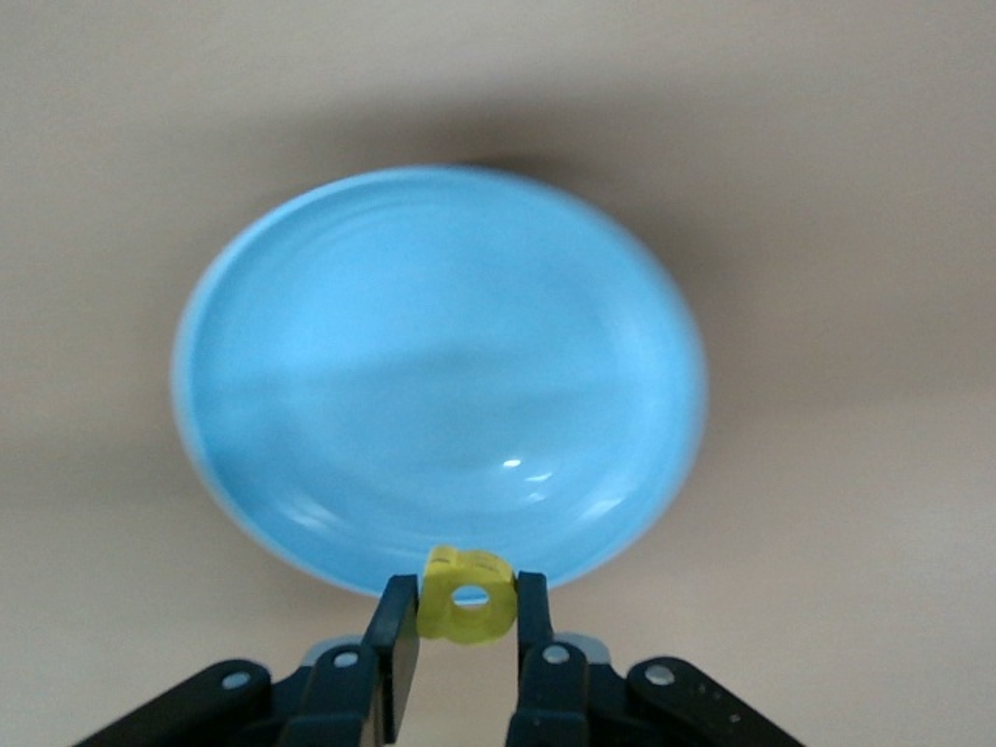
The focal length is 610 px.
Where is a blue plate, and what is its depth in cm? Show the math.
Pixel: (430, 357)
Endpoints: (173, 392), (704, 364)
Size in the image = sqrt((704 - 173)^2 + (392 - 364)^2) = 532 px
Physical size: about 21.0 cm
Depth = focal length * physical size / size in the image = 610 * 21.0 / 532 = 24.1 cm
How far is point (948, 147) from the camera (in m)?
0.213
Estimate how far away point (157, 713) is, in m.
0.099
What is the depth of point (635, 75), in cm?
19.8
